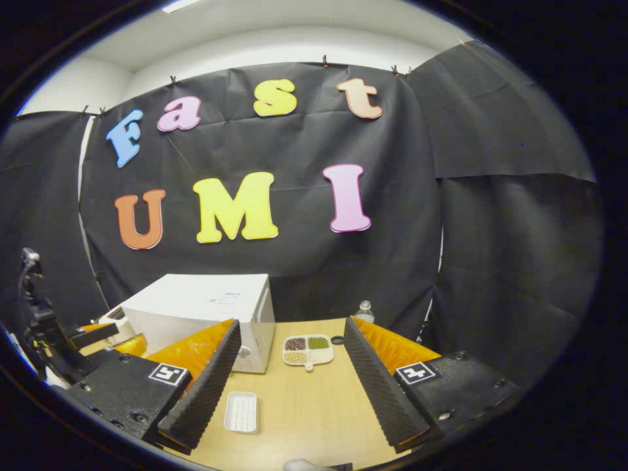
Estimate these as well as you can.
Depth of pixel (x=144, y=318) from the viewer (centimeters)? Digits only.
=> 39.6
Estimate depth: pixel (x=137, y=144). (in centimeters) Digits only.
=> 67.0
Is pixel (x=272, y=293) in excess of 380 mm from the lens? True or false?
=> True.
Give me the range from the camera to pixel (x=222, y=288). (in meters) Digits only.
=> 0.597
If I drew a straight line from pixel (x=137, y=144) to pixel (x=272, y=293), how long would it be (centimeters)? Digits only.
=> 108.7
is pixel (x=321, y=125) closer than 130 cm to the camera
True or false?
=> True.
